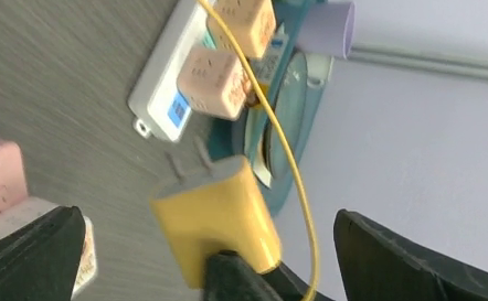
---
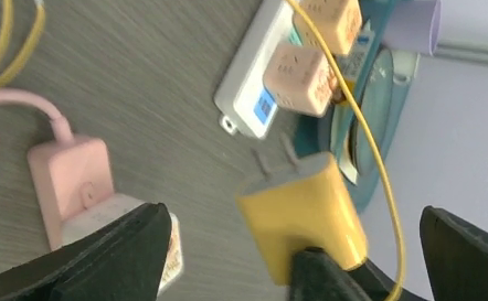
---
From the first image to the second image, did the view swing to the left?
yes
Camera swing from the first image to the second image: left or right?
left
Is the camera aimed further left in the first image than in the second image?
no
